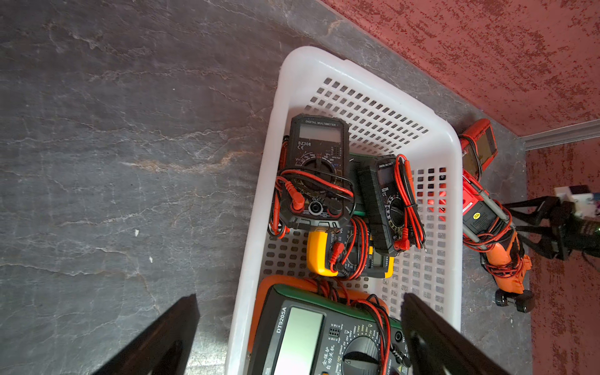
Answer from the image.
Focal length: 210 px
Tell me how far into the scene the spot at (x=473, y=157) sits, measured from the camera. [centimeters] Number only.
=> 40.8
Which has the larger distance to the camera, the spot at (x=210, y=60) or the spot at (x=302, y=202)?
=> spot at (x=210, y=60)
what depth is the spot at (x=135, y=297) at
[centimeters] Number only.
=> 20.6
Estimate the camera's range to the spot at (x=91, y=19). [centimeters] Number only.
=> 21.2
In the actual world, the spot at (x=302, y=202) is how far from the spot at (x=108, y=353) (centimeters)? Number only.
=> 22.2
